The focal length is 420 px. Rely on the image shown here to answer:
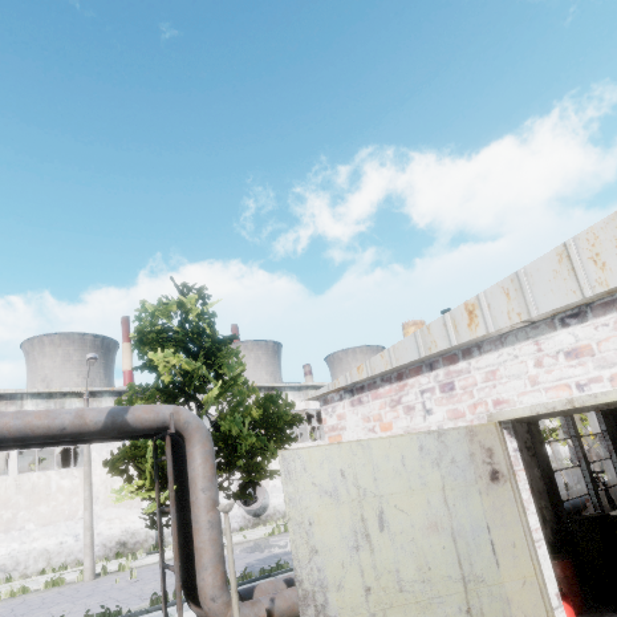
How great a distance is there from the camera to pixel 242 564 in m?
17.2

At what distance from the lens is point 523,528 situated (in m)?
4.92

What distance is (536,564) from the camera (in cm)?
480

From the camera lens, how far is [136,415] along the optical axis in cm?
785

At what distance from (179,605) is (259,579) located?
27.5ft

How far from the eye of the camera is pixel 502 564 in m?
4.69

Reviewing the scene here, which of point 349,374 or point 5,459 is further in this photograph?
point 5,459

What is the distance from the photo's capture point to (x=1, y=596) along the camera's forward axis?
16.2 m

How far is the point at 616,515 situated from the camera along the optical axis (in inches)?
369

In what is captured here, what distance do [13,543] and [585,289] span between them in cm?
2681

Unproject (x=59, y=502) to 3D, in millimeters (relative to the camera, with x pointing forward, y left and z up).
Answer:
(21663, 13995, -10929)

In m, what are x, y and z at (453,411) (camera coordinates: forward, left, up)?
(5.92, -1.97, -1.47)

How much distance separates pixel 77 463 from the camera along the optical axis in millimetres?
37955

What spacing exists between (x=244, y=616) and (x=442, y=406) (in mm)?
5686

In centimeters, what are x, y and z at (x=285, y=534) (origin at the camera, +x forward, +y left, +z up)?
(2393, 135, -1350)

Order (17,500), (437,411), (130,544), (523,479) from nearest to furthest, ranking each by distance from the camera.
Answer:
(523,479)
(437,411)
(17,500)
(130,544)

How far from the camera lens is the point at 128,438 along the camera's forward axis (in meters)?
8.67

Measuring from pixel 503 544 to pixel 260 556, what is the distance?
16826 millimetres

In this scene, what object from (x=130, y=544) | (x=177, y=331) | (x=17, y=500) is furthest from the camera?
(x=130, y=544)

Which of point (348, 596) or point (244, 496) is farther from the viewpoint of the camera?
point (244, 496)

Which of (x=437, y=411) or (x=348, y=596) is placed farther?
(x=437, y=411)

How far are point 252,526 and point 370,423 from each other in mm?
24548

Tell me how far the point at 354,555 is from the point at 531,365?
2.97 meters
